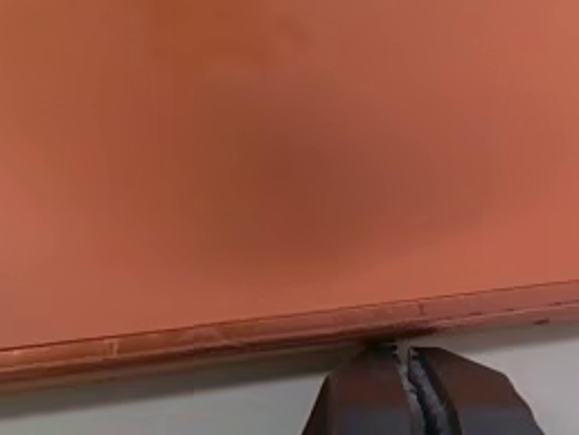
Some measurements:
### What's the range from the camera to the spot at (28, 152) in mm?
89 mm.

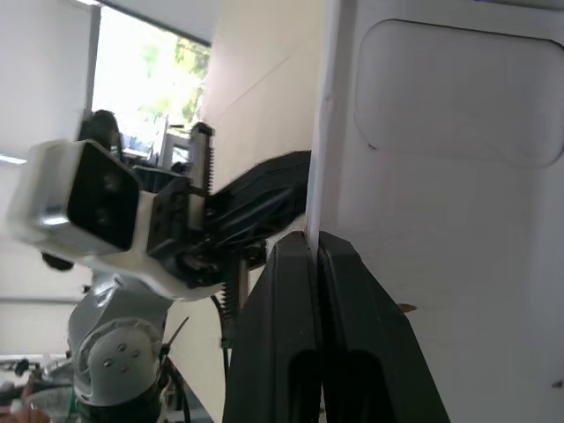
### What's the range from the camera to the spot at (404, 237) in mm?
113 mm.

